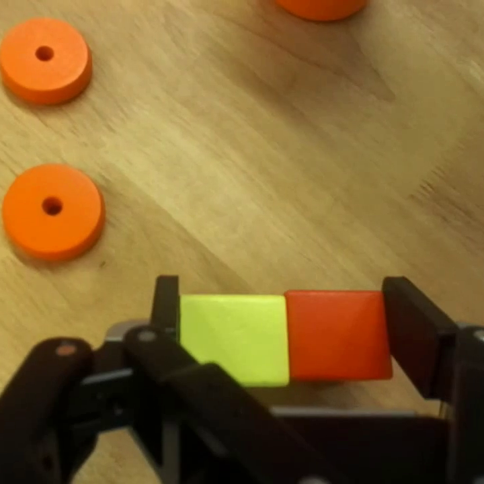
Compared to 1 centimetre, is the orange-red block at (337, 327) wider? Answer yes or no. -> Yes.
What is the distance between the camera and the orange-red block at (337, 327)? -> Approx. 16.1 centimetres.
